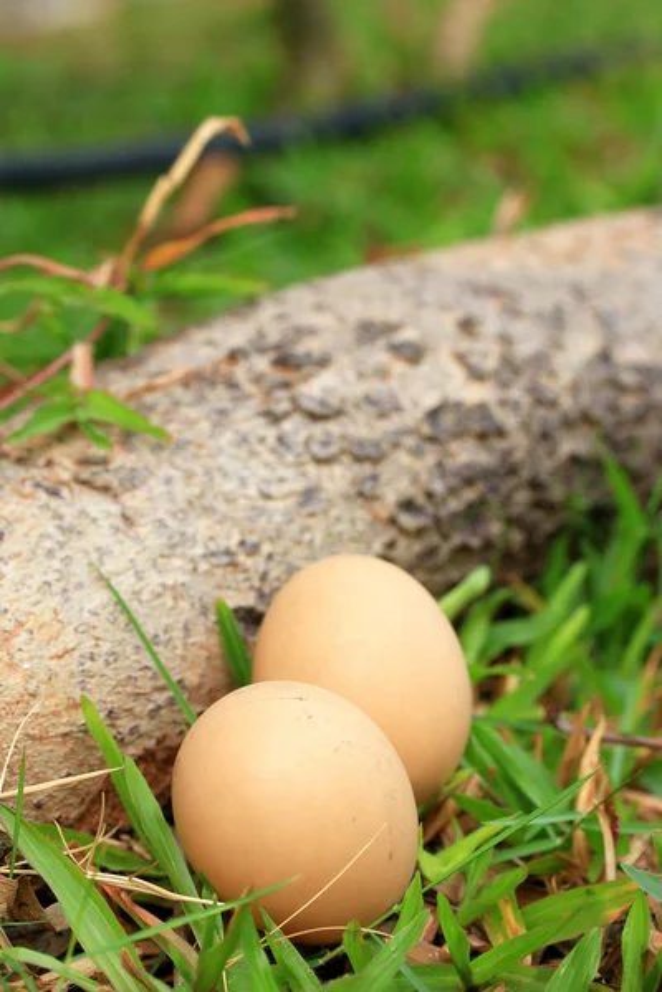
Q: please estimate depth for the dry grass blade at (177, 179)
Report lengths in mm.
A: Approximately 424 mm.
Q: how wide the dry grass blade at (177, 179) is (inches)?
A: Approximately 0.2 in.
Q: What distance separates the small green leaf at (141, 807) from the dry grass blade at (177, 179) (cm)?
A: Approximately 16.0 cm.
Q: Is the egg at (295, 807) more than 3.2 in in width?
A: No.
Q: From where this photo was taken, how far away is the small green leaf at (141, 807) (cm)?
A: Approximately 33.8 cm.
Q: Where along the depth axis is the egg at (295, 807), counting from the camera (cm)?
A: Approximately 31.3 cm.
